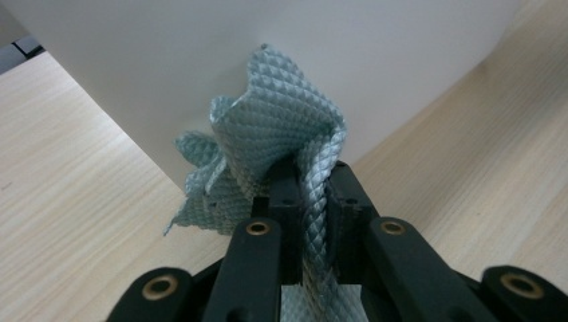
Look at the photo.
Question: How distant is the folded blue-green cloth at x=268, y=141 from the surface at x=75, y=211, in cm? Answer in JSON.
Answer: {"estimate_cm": 18.8}

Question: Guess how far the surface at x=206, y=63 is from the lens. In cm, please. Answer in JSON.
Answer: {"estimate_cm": 8.0}

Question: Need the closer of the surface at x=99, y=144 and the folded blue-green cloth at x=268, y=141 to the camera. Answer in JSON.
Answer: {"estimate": "folded blue-green cloth at x=268, y=141"}

